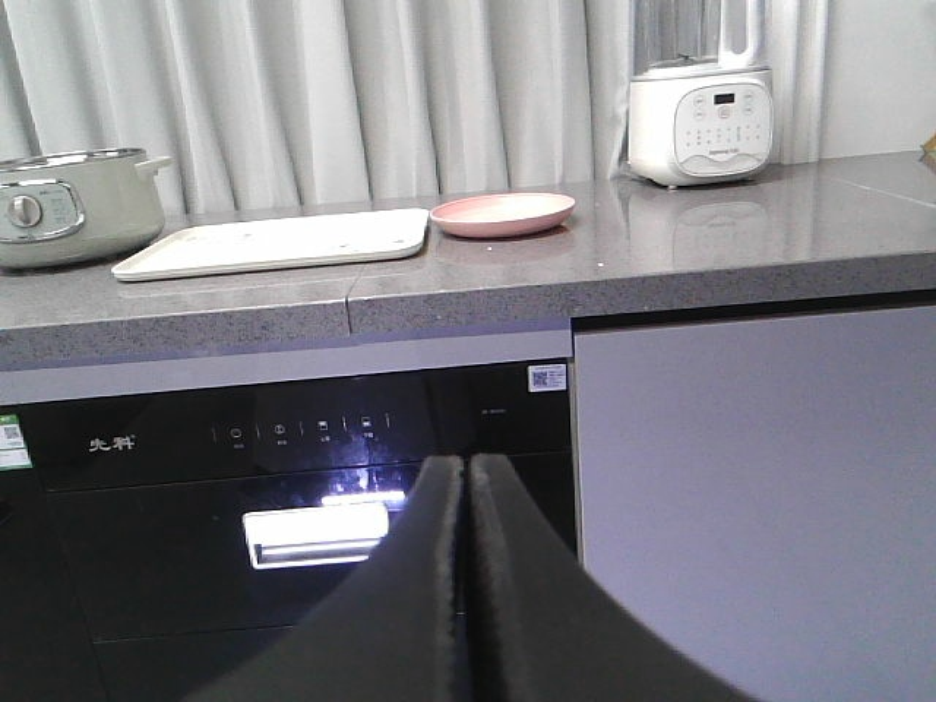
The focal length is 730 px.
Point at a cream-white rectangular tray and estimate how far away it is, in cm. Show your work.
Position in the image: (329, 247)
Endpoints: (131, 256), (425, 231)
Apparent span = √((425 − 131)² + (256 − 231)²) = 295 px
Real span ≈ 38.5 cm
Depth = focal length × real span / apparent span = 730 × 38.5 / 295 = 95.3 cm
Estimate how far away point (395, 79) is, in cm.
128.3
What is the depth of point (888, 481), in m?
0.81
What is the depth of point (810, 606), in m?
0.88
